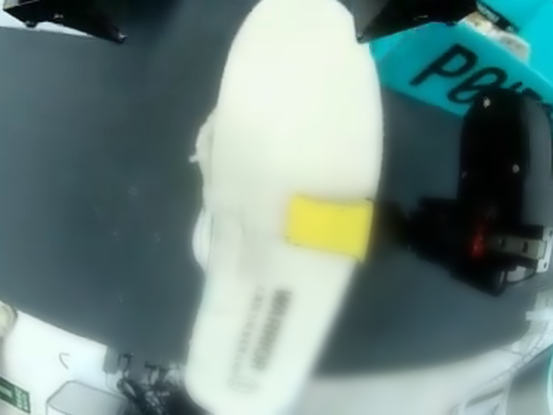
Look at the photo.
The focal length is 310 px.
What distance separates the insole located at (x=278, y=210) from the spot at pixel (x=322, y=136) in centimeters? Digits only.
4.1
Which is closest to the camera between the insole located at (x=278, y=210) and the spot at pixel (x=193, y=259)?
insole located at (x=278, y=210)
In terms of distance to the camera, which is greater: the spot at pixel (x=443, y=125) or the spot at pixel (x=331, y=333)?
spot at pixel (x=443, y=125)
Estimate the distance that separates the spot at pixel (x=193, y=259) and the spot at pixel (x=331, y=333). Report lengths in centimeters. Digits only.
17.6
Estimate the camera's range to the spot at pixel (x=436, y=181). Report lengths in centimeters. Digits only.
37.9
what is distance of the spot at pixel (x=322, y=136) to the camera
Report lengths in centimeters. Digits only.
14.5
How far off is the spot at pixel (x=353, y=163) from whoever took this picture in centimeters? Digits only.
14.7
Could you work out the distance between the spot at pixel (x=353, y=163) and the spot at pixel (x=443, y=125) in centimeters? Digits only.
33.0
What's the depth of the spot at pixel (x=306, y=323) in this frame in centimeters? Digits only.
15.3
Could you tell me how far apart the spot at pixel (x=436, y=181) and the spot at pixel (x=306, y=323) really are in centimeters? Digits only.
31.3
